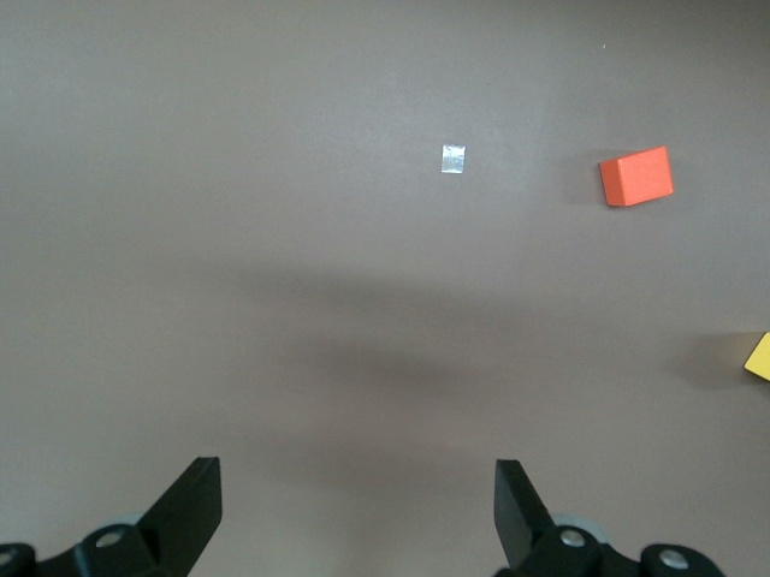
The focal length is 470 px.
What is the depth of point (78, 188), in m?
0.549
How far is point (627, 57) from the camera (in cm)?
48.8
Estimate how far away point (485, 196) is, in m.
0.526
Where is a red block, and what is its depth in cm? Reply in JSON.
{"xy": [634, 179], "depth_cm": 47.2}
